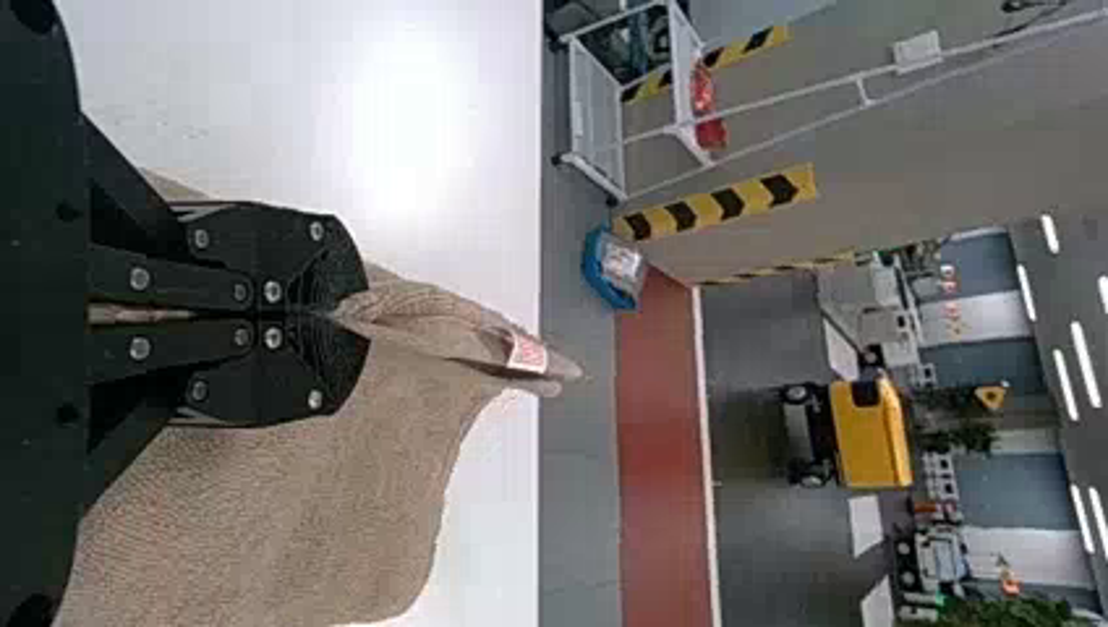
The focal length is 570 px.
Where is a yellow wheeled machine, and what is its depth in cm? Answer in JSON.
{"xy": [845, 416], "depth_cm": 387.6}
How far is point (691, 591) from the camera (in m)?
2.44
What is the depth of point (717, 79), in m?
2.27
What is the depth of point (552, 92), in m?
2.17
